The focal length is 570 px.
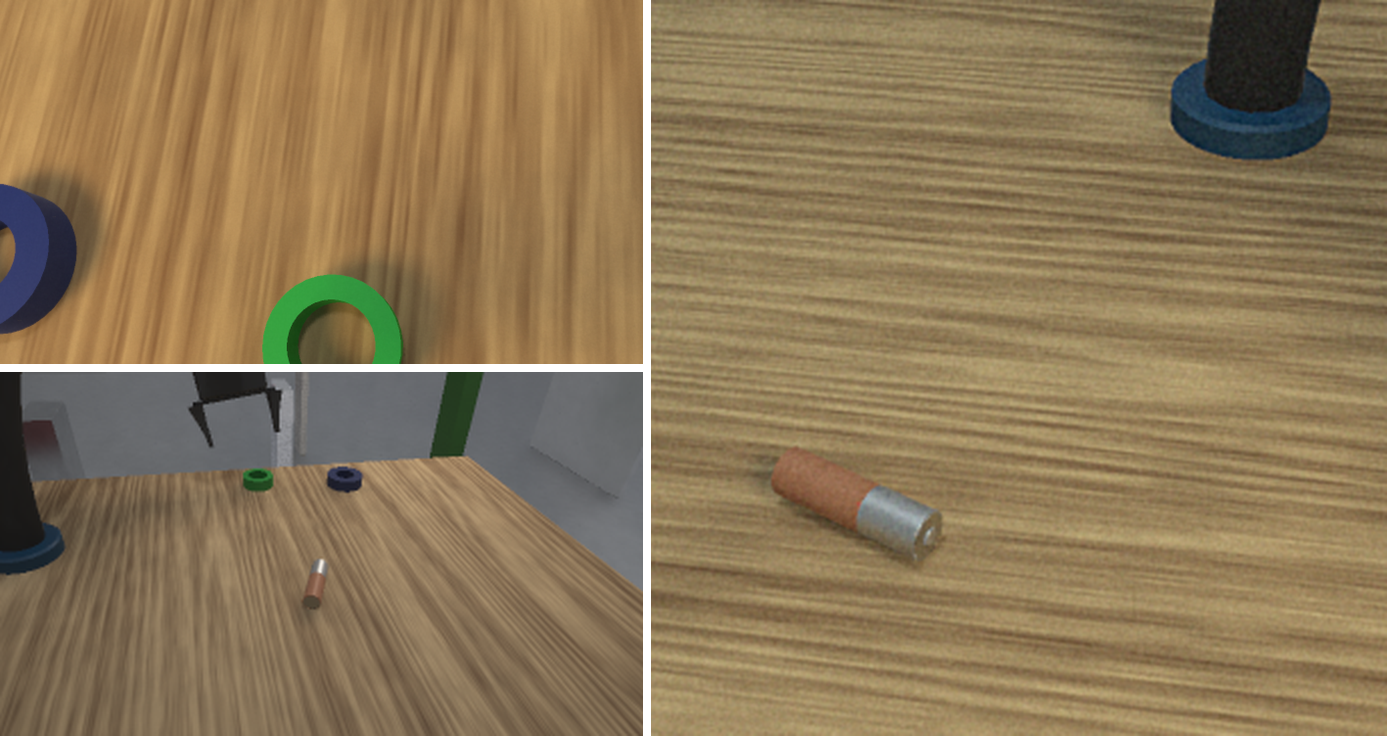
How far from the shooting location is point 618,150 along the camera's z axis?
0.723 ft

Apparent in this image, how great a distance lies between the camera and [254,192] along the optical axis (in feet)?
0.80

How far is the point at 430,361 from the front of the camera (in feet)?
0.70

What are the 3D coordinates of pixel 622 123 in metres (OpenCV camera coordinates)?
(0.122, -0.024, 0.223)

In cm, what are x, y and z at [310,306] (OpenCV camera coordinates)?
(-0.4, 4.6, 21.2)

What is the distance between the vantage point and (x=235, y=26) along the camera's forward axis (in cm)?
26.7

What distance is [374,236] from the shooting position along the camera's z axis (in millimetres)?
229

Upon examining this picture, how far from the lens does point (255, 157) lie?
24.7 cm

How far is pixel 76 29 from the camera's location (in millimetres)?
282

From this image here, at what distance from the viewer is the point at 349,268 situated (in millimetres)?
227

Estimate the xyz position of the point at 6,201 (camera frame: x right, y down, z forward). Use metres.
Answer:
(-0.130, 0.008, 0.241)

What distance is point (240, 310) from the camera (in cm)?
23.1
